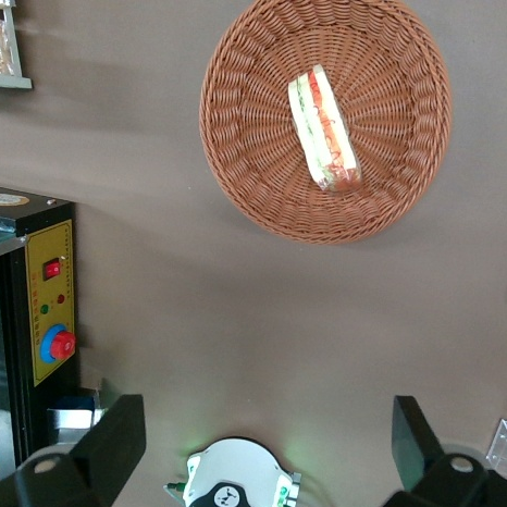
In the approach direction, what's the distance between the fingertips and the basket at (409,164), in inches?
approx. 15.1 inches

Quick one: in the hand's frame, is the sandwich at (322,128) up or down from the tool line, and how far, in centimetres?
up 15.0 centimetres

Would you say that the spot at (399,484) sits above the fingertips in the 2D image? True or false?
false

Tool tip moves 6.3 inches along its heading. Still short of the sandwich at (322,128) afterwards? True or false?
true

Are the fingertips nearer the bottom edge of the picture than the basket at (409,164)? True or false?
true

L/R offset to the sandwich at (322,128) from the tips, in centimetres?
right 3.5 centimetres

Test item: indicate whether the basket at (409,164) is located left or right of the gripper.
right

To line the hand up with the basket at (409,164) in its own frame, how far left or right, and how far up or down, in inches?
right 5.8 inches, up 4.6 inches

